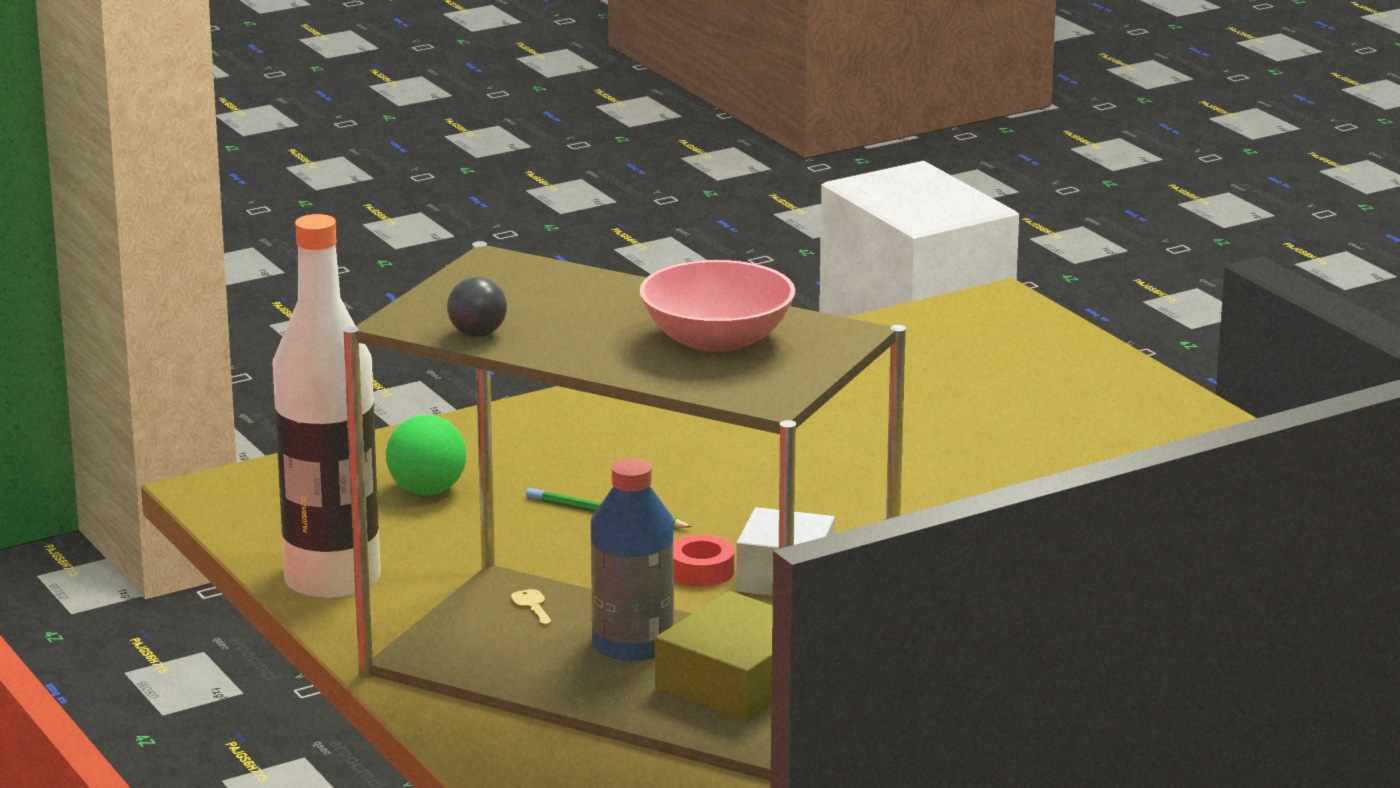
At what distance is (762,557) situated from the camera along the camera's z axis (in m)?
2.718

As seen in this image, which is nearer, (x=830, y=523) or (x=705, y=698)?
(x=705, y=698)

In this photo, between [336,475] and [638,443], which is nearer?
[336,475]

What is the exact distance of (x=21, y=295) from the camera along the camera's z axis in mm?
4373

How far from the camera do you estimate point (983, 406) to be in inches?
120.20

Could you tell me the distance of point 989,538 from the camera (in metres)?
2.005

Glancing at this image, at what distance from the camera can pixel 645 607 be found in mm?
2599

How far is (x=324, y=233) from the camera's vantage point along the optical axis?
2.627m

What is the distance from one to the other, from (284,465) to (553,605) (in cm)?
23.5

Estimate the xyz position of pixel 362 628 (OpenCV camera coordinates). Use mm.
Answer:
(-251, 174, 2594)

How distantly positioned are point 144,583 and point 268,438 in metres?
0.490

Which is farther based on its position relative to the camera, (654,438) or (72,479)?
(72,479)

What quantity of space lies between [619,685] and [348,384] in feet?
0.996

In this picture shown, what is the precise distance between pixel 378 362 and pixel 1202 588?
3.028 meters

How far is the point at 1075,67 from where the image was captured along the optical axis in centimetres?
620.7

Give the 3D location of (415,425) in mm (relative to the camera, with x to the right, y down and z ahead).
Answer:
(-234, 26, 2863)

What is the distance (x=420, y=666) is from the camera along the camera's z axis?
8.557 feet
